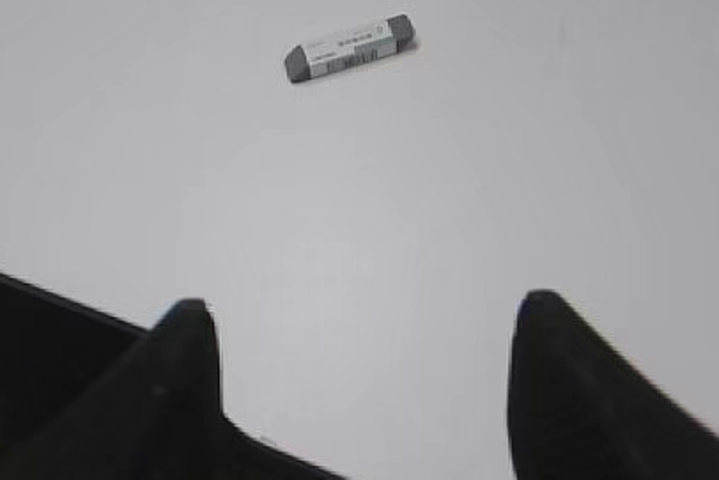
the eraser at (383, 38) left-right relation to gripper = Right
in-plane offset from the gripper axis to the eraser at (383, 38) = Right by 0.5 in; down by 1.5 in
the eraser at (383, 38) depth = 16.5 in
